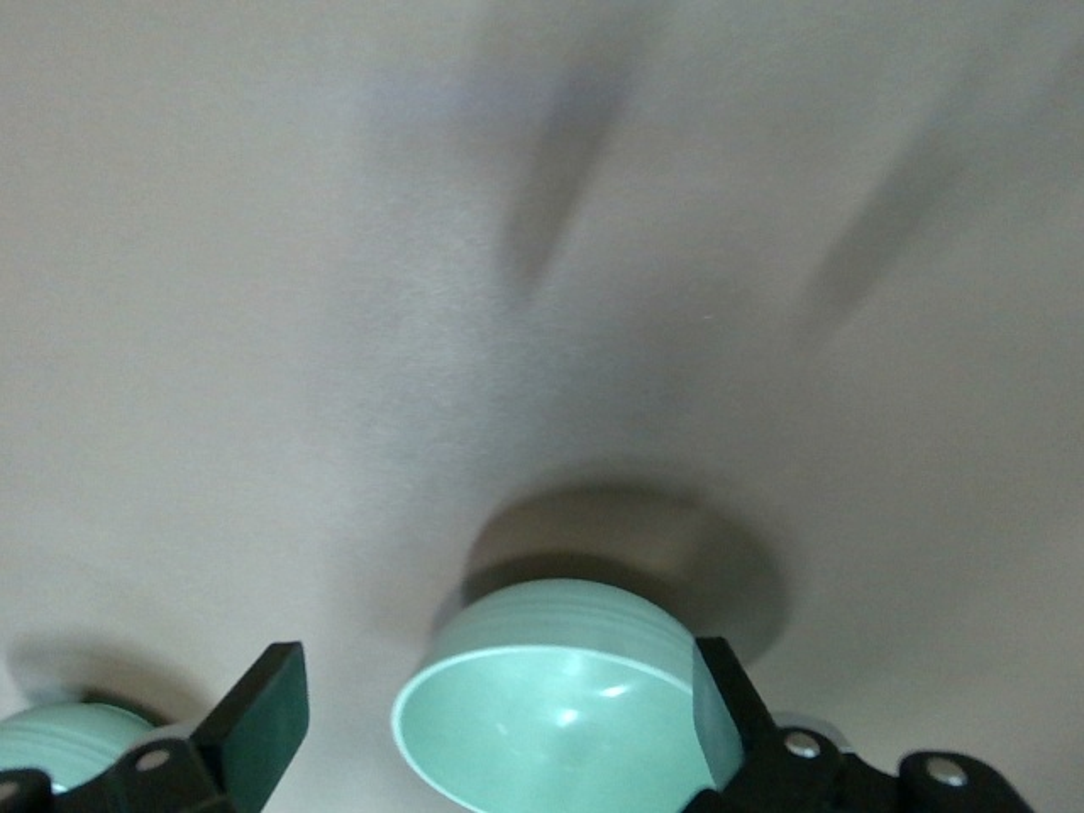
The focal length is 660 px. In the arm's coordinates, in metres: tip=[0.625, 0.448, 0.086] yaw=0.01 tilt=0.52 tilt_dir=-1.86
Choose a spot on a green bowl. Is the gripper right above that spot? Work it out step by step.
Green bowl: pixel (547, 703)
Going straight down, the gripper lands at: (552, 438)
Offset right in the image ≈ 0.000 m
Offset up in the image ≈ -0.143 m
Image right, in the arm's axes = (cos(yaw), sin(yaw)) = (cos(0.01), sin(0.01)) = (1.000, 0.010)
Image up, in the arm's axes = (-sin(yaw), cos(yaw)) = (-0.010, 1.000)
Move = offset right × image right + offset up × image up = 0.000 × (1.000, 0.010) + (-0.143) × (-0.010, 1.000) = (0.001, -0.143) m
New position = tip + move = (0.625, 0.448) + (0.001, -0.143) = (0.626, 0.305) m
Length of the move = √(0.001² + (-0.143)²) = 0.143 m
Lined up (within 0.02 m)? 0.143 ≥ 0.02, so no
